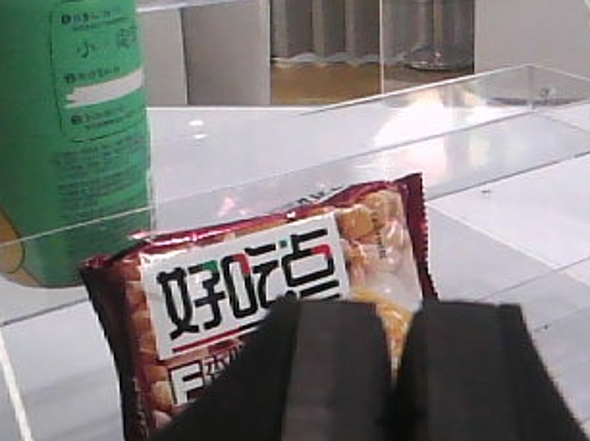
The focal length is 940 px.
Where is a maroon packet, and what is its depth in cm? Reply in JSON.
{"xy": [180, 297], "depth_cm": 33.5}
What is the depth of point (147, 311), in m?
0.329
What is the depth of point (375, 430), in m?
0.088
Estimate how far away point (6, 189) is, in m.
0.352
